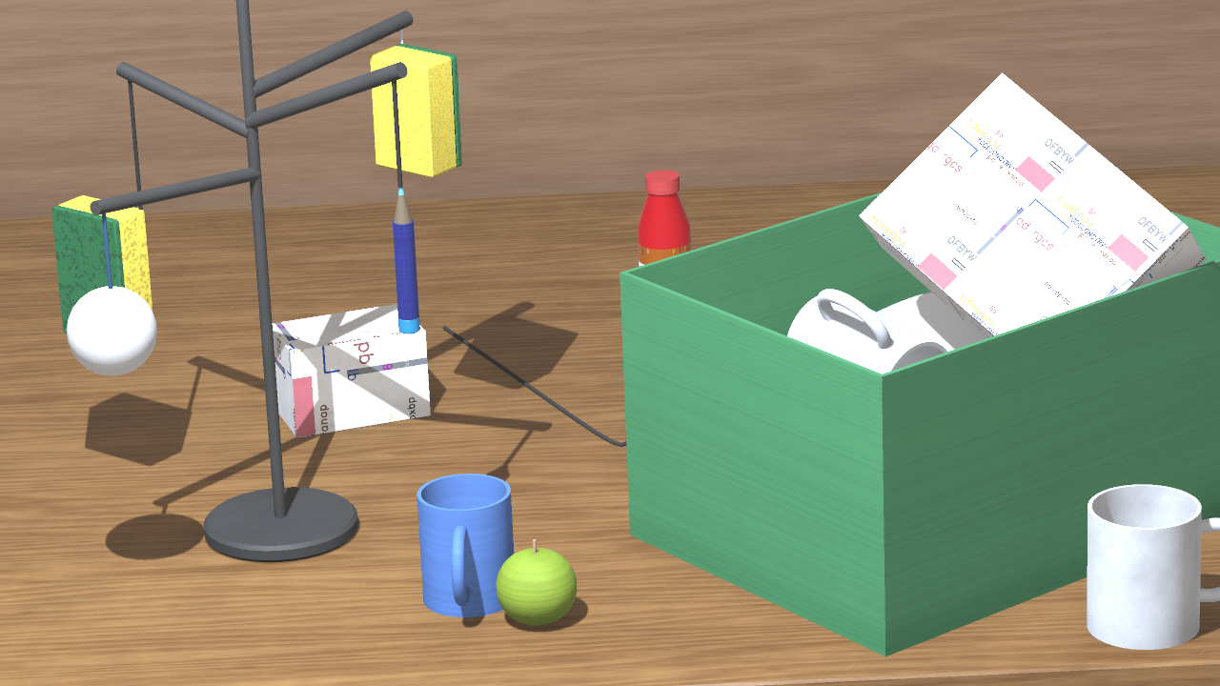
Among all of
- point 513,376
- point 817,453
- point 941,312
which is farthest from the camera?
point 513,376

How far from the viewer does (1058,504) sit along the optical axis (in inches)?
116.25

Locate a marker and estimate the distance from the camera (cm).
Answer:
(405, 268), 295.0 cm

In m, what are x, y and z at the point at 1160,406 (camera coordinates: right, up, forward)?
(0.418, -0.048, 2.996)

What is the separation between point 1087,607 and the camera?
2.913m

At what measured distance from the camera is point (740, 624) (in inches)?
115.73

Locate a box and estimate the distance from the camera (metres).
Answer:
(349, 372), 3.310 metres

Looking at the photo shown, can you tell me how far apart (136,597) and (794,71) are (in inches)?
42.58

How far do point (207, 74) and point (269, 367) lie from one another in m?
0.807

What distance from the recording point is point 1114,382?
2956mm

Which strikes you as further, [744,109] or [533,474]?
[744,109]

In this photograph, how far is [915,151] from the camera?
3.873m

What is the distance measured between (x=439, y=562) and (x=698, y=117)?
0.997 metres

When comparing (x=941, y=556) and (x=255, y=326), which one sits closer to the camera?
(x=941, y=556)

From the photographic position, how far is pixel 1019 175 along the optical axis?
3.026 metres

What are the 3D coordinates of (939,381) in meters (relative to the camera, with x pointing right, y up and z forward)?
(0.237, -0.028, 2.837)

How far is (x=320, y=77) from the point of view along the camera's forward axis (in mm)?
3828

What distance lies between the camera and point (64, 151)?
151.46 inches

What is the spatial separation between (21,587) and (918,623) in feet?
2.298
